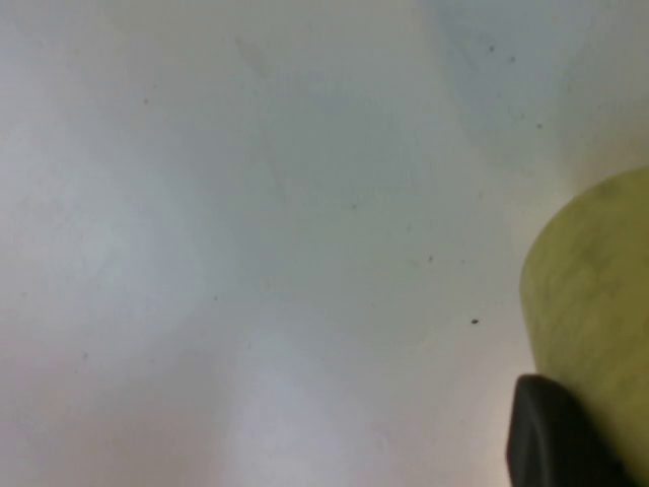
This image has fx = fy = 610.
Q: what is distance of the spot at (603, 17) to the camera
I need it in centimetres.
A: 15.0 centimetres
Q: what is distance of the spot at (368, 435) to the camera
I need it in centimetres.
A: 22.0 centimetres
Q: what is distance of the spot at (27, 139) to the camera
I need it in centimetres.
A: 17.6 centimetres
Q: what is distance of the spot at (334, 403) to the camera
I need it in centimetres.
A: 21.3 centimetres
Q: what is distance of the spot at (424, 414) to the camera
I need it in centimetres.
A: 21.4 centimetres
Q: what is distance of the spot at (237, 316) to the camera
I need it in centimetres.
A: 19.9 centimetres
Q: distance camera the spot at (160, 312)
I need it in centimetres.
A: 20.1 centimetres
